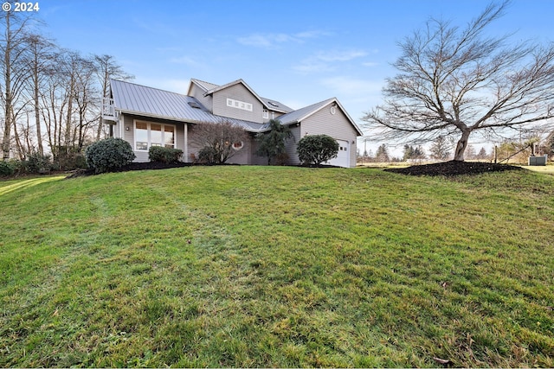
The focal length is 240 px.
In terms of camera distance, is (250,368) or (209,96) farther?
(209,96)

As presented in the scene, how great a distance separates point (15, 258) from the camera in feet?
10.6

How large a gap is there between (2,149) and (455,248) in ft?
84.0

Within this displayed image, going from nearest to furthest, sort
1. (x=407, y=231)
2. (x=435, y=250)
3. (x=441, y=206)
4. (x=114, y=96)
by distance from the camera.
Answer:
(x=435, y=250), (x=407, y=231), (x=441, y=206), (x=114, y=96)

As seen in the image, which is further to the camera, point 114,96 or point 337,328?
point 114,96

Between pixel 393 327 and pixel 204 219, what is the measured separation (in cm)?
371

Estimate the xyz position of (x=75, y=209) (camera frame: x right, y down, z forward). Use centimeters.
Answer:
(-493, 62, 579)

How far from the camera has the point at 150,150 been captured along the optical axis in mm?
12766

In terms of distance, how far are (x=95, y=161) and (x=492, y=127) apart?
16638mm

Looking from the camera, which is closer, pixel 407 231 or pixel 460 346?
pixel 460 346

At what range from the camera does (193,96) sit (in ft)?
63.6

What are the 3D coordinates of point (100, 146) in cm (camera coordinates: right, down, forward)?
(-815, -176, 1093)

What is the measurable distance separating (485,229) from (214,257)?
4.26m

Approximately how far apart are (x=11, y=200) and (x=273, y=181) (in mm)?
8826

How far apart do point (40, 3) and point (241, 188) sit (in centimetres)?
989

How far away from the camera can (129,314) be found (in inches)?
83.0

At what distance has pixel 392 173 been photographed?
9.27 metres

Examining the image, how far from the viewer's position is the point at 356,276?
2.64m

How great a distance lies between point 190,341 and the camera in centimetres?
183

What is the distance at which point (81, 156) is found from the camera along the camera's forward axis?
18.1 meters

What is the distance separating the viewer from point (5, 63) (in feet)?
55.3

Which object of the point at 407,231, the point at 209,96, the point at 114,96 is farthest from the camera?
the point at 209,96

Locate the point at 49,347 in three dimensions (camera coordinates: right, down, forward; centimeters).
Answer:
(-173, 125, 180)
